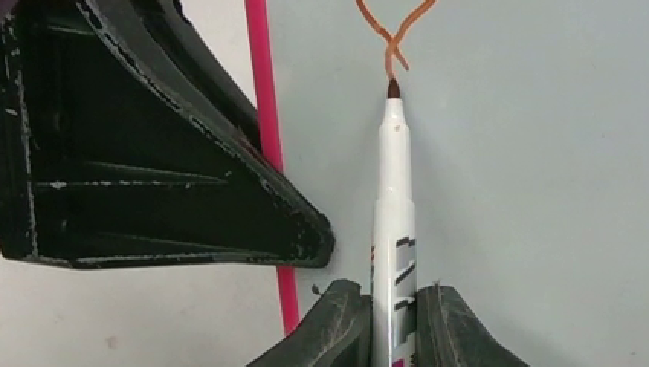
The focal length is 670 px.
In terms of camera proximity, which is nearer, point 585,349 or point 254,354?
point 585,349

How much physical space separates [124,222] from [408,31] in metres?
0.094

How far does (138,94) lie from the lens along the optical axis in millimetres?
178

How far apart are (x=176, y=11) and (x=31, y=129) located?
0.189 feet

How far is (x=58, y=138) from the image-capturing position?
181mm

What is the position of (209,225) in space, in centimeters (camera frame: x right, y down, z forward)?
(-3.2, 1.2, 19.3)

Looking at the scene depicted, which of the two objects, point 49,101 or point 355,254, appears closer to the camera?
point 49,101

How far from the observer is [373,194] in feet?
0.613

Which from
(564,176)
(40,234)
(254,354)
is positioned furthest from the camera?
(254,354)

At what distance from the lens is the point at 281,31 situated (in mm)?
176

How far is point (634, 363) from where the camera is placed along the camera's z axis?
17.7 centimetres

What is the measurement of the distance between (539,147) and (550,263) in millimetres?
34

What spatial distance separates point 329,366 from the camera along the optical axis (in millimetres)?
91

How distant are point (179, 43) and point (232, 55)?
327 mm

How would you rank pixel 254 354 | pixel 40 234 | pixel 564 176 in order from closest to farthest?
pixel 564 176 < pixel 40 234 < pixel 254 354

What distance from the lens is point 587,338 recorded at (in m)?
0.179

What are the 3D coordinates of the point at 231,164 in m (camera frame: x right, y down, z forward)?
(-0.025, -0.005, 0.186)

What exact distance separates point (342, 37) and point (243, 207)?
0.181ft

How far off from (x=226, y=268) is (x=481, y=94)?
266mm

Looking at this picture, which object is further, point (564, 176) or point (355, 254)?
point (355, 254)

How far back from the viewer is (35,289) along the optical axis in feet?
1.398

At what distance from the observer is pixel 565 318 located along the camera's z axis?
179 millimetres

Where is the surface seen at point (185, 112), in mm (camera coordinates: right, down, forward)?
(-35, -18, 176)
